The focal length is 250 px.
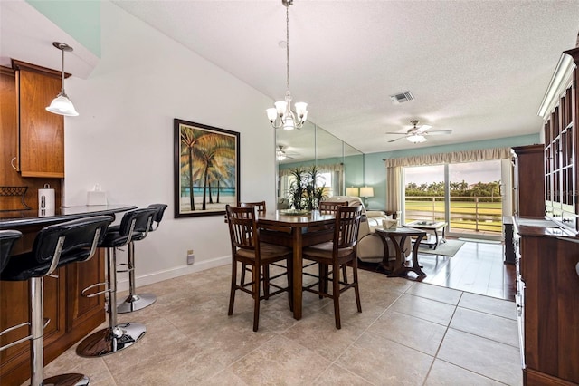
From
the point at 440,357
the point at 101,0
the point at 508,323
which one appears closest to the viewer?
the point at 440,357

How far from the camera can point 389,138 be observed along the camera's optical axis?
6.43 m

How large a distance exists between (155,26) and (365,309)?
13.3ft

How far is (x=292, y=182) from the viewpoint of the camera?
4922 mm

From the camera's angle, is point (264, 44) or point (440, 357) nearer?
point (440, 357)

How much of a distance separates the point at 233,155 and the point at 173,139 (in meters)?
0.95

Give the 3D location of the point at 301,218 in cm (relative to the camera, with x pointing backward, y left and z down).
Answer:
(-235, -12, 25)

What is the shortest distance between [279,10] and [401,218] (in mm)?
6765

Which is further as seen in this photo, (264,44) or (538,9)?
(264,44)

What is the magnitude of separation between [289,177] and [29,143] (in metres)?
3.64

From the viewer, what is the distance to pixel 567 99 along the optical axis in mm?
2297

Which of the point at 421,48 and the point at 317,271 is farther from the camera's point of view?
the point at 317,271

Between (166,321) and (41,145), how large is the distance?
6.64 feet

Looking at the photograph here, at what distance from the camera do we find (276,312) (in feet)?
7.72

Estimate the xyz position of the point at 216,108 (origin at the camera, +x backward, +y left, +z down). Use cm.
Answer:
(-376, 111, -129)

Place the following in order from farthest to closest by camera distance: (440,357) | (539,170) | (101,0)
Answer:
(539,170) → (101,0) → (440,357)

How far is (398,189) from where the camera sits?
7.55 meters

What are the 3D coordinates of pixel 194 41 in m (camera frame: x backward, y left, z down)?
(-3.21, 1.25, -1.98)

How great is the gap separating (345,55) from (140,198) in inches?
122

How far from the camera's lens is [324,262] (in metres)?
2.15

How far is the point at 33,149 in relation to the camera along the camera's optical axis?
7.45ft

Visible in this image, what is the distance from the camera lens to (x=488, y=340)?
1.87 m

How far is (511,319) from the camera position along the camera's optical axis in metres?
2.16
